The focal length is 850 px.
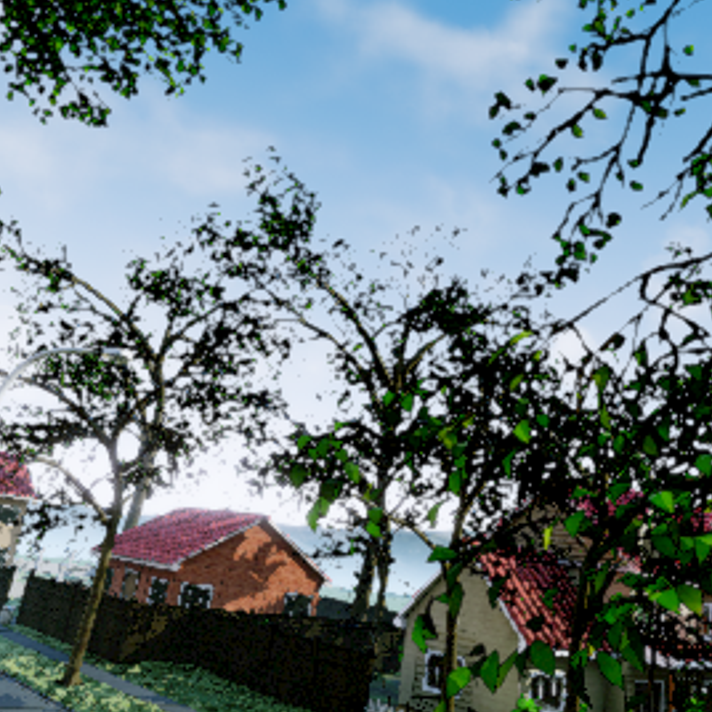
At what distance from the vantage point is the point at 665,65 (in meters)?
8.00

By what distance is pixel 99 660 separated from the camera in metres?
38.8

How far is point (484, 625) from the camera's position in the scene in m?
32.4

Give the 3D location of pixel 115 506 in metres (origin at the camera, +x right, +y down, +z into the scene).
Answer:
(-9.10, 5.41, 34.71)

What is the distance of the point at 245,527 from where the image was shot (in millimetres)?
51838

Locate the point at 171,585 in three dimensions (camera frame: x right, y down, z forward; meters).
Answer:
(-9.76, 11.94, 49.26)

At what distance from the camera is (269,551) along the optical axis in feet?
174

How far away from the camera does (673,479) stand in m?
4.13

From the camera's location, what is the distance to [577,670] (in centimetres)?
363

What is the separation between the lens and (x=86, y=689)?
106 ft

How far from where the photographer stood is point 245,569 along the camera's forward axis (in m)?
52.0

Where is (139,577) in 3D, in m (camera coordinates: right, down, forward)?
(-12.18, 12.19, 52.29)
